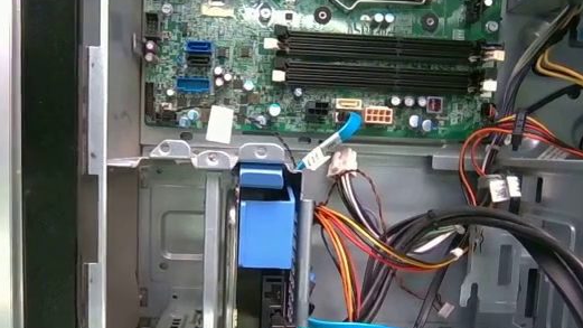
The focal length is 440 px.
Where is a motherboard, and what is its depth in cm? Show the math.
Position in the image: (295, 21)
Edges: (143, 15), (500, 28)
Size in pixels = sqrt((500 - 143)^2 + (28 - 15)^2) = 357 px
Physical size: about 25.0 cm
Distance = focal length * physical size / size in pixels = 440 * 25.0 / 357 = 30.8 cm
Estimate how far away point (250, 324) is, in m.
0.18
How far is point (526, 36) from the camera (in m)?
0.32
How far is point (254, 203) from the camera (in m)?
0.17
